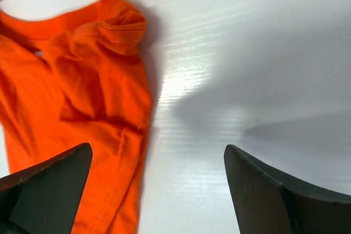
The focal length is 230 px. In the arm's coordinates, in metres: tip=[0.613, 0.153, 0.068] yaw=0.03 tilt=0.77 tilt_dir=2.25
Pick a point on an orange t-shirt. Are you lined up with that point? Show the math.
Orange t-shirt: pixel (71, 97)
Where the gripper would land if lowered straight down: (188, 130)
Gap right in the image ≈ -0.090 m
Gap up in the image ≈ 0.023 m
Image right, in the arm's axes = (cos(yaw), sin(yaw)) = (cos(0.03), sin(0.03)) = (1.000, 0.030)
Image up, in the arm's axes = (-sin(yaw), cos(yaw)) = (-0.030, 1.000)
Move = gap right × image right + gap up × image up = -0.090 × (1.000, 0.030) + 0.023 × (-0.030, 1.000) = (-0.091, 0.020) m
Target = tip + move = (0.613, 0.153) + (-0.091, 0.020) = (0.522, 0.173) m
Length of the move = √((-0.091)² + 0.020²) = 0.093 m
Lined up (within 0.02 m)? 0.093 ≥ 0.02, so no
